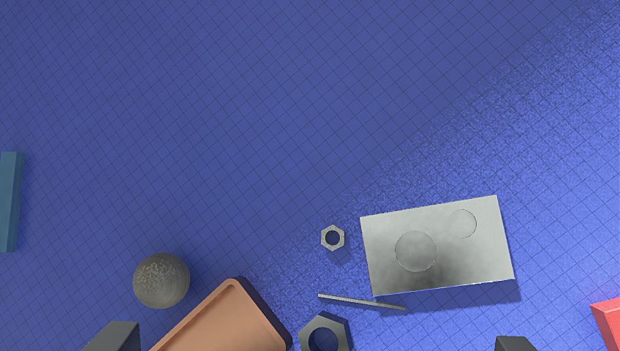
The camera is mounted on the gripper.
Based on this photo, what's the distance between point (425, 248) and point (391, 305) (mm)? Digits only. 44
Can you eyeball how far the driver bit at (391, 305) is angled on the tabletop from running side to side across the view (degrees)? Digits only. 6
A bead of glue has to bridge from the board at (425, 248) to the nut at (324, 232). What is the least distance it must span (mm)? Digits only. 12
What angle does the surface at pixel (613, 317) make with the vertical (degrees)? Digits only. 90
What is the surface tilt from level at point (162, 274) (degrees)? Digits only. 37
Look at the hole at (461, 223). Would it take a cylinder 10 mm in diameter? Yes.
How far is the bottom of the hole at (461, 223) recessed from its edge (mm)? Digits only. 4
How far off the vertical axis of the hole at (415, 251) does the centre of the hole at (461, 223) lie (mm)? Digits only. 34
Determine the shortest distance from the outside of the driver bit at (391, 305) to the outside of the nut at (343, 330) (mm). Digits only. 8
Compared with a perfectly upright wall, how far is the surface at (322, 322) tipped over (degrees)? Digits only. 90
